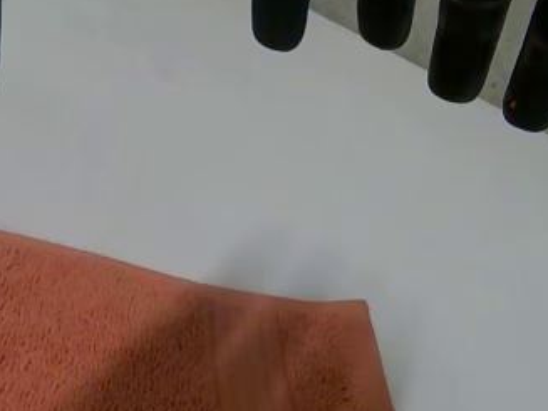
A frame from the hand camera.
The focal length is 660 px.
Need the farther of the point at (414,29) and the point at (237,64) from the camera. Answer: The point at (414,29)
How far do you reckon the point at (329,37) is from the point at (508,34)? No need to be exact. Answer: About 0.18 metres
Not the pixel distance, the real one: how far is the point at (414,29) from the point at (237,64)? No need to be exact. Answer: About 0.27 metres
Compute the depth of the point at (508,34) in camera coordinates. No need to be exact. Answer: About 0.68 metres
